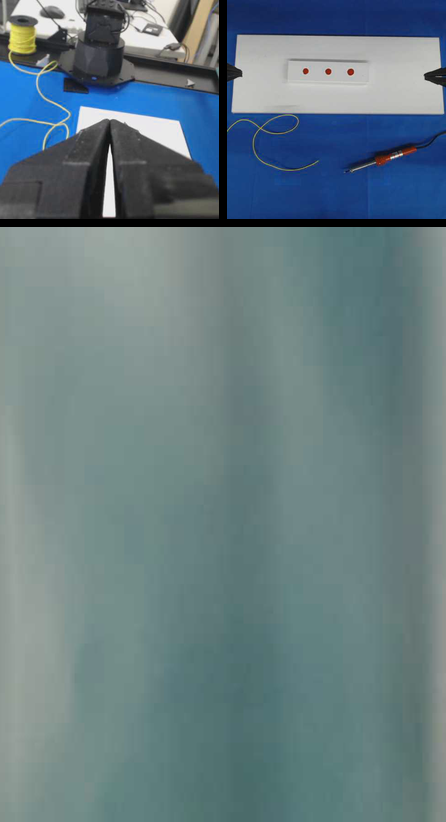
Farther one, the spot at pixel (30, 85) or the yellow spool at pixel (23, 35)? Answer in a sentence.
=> Ranking the spot at pixel (30, 85) and the yellow spool at pixel (23, 35) by depth, the farther comes out as the yellow spool at pixel (23, 35).
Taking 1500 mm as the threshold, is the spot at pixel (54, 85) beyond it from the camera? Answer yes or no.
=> no
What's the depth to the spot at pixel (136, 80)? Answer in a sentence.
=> The camera's distance to the spot at pixel (136, 80) comes out to 774 mm.
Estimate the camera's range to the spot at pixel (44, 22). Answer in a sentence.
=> Looking through the camera, the spot at pixel (44, 22) is about 1127 mm away.
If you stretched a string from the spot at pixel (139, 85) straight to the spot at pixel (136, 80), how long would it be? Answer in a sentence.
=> The distance separating the spot at pixel (139, 85) and the spot at pixel (136, 80) is roughly 23 mm.
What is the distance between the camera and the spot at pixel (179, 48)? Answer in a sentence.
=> The camera depth at the spot at pixel (179, 48) is 1101 mm.
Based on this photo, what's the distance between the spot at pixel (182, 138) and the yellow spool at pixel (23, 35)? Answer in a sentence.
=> The segment joining the spot at pixel (182, 138) and the yellow spool at pixel (23, 35) has a length of 450 mm.
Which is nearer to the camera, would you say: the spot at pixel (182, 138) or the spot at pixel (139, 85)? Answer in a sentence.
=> Measured from the camera, the closer of the spot at pixel (182, 138) and the spot at pixel (139, 85) is the spot at pixel (182, 138).
